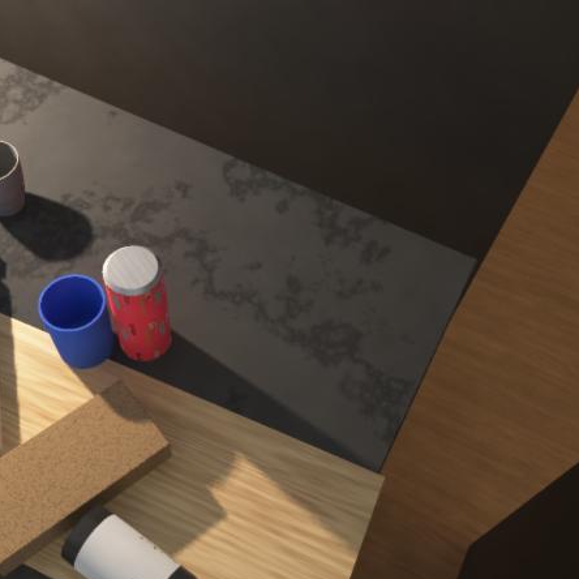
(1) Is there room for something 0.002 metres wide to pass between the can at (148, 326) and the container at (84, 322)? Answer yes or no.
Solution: yes
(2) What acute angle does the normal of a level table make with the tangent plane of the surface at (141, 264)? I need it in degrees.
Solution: 90
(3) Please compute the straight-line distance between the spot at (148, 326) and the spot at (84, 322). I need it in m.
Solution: 0.112
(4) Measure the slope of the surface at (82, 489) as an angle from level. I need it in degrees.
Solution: 0
